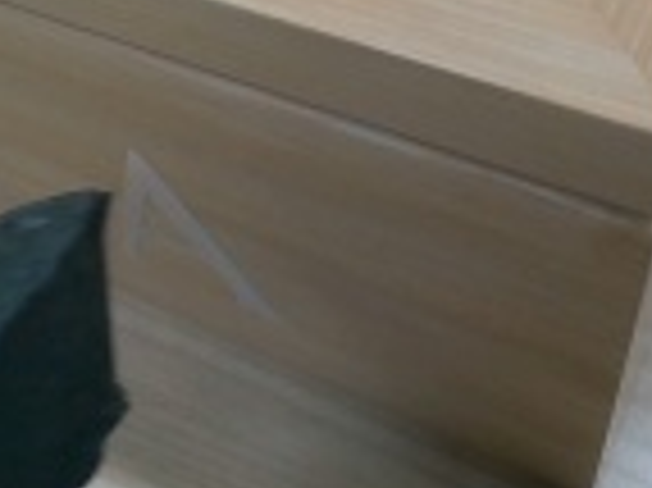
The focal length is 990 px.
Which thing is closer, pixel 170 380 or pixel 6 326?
pixel 6 326

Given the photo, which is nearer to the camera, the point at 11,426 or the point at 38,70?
the point at 11,426

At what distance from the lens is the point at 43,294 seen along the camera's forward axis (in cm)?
7.6

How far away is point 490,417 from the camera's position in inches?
5.45

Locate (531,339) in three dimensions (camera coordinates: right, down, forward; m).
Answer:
(0.023, 0.011, 0.112)

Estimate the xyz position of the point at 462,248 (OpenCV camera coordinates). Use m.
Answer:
(0.014, 0.000, 0.103)

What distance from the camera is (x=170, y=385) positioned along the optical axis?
167 mm

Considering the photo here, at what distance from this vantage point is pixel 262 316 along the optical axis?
0.495ft

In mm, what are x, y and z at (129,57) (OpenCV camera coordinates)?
(-21, -20, 105)

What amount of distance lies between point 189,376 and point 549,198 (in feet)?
0.309

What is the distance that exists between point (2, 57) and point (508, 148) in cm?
6.8

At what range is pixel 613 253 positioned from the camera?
3.54 inches

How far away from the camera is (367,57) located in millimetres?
84

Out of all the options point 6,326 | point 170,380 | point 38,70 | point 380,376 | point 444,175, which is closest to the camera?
point 6,326

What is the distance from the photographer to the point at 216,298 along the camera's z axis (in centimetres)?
15.5

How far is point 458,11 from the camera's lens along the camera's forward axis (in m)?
0.083

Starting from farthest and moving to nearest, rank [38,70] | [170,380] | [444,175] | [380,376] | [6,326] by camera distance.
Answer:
[170,380] > [380,376] > [38,70] > [444,175] > [6,326]

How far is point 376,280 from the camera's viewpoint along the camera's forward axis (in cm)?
12.0

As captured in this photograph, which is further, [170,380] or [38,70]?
[170,380]

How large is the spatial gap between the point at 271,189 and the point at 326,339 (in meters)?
0.037

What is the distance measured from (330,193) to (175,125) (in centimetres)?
2.0
